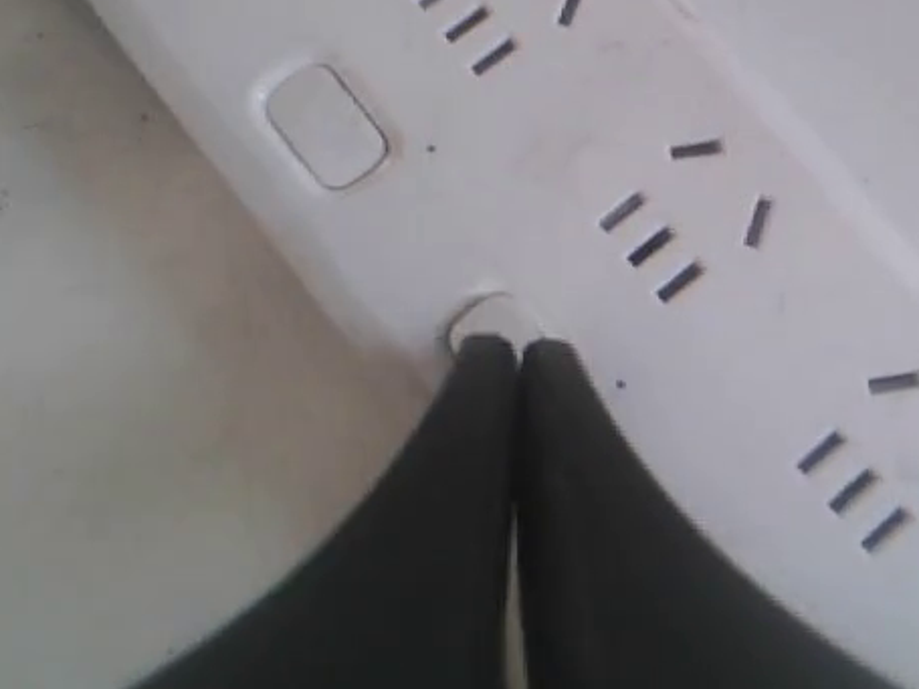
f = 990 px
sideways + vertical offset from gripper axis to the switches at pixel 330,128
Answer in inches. Left: 1.1 in; up: 1.3 in.
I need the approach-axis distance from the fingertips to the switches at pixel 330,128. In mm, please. 34 mm.
